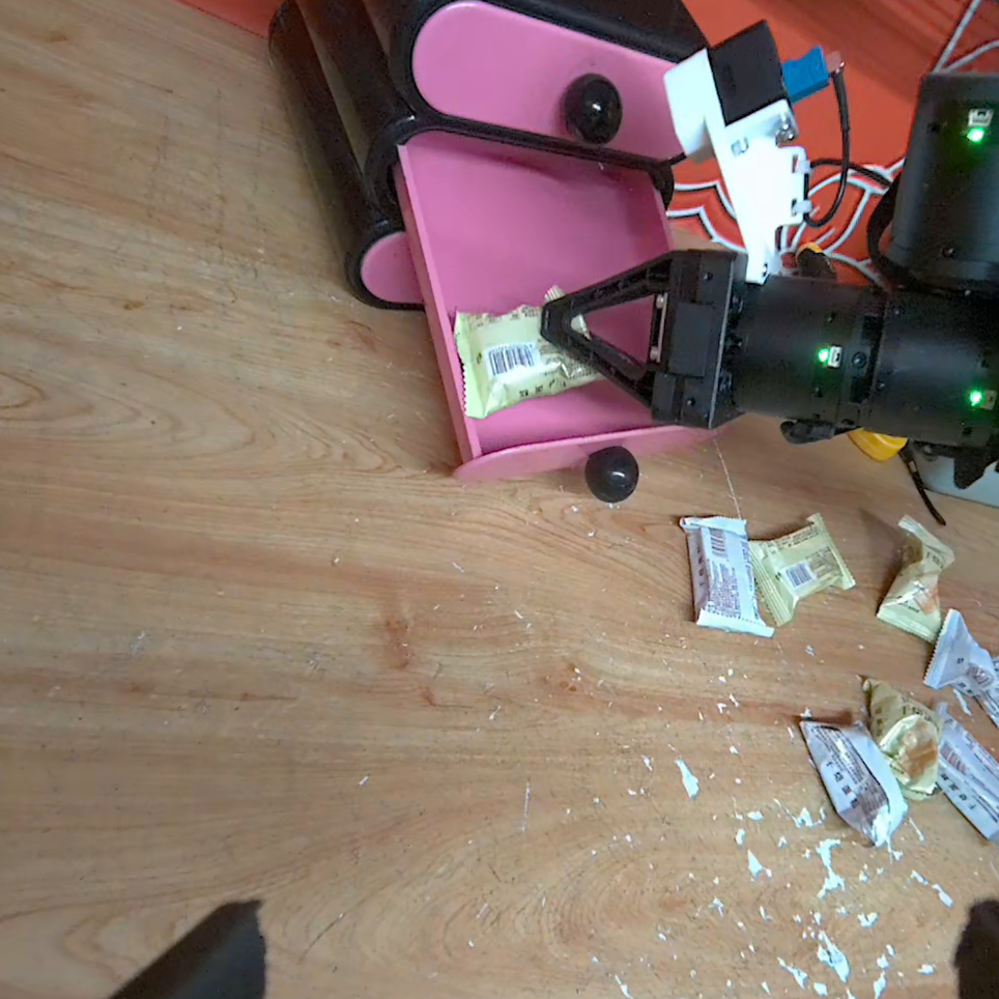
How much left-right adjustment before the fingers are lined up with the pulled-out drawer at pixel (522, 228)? The left/right gap between the gripper fingers and the pulled-out drawer at pixel (522, 228) measures 4.5 cm to the left.
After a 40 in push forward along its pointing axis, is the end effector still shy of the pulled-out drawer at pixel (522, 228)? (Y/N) N.
